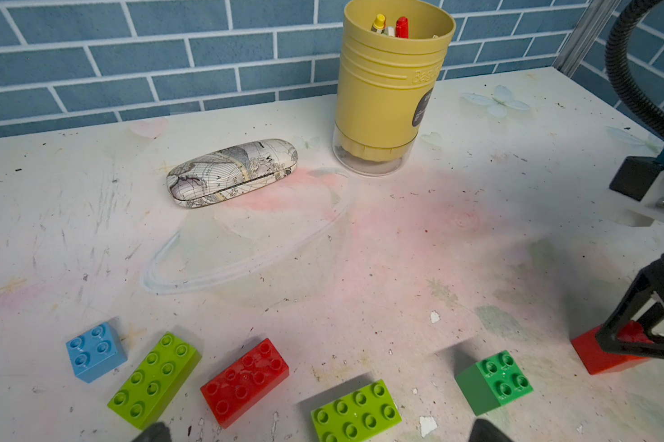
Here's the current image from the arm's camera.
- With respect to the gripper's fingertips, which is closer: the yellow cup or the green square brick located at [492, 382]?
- The green square brick
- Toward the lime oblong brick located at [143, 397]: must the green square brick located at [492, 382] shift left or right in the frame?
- Left
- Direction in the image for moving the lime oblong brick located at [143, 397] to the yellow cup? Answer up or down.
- Up
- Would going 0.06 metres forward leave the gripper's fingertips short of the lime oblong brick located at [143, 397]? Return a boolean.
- True
